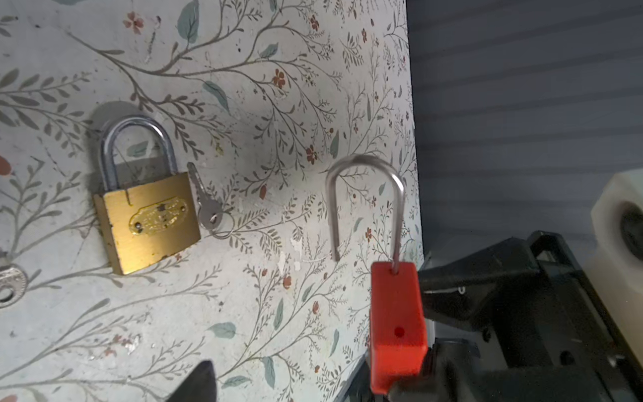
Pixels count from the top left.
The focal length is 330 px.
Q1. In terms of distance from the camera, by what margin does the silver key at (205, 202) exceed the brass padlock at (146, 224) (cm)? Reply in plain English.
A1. About 5.0 cm further away.

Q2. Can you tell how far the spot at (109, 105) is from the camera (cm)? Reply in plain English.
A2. Roughly 17.2 cm from the viewpoint.

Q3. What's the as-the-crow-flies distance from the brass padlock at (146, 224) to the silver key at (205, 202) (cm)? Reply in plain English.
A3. Roughly 5.2 cm.

